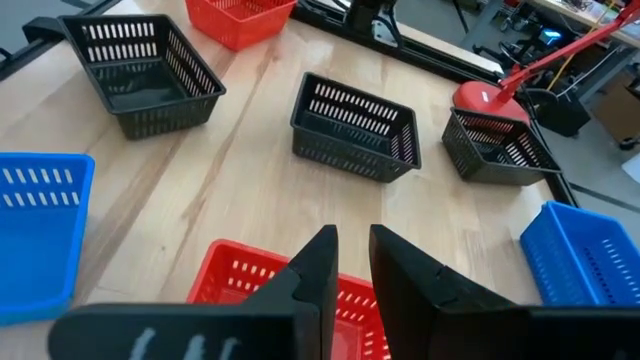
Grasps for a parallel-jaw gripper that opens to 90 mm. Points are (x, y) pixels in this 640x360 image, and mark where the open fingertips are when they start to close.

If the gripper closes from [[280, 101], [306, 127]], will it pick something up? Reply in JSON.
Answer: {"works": false, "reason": "off_balance"}

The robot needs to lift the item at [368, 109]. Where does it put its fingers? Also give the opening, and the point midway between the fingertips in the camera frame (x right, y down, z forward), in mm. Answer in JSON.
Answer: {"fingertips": [[272, 109], [313, 118]], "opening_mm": 50, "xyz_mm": [-34, -84, 393]}

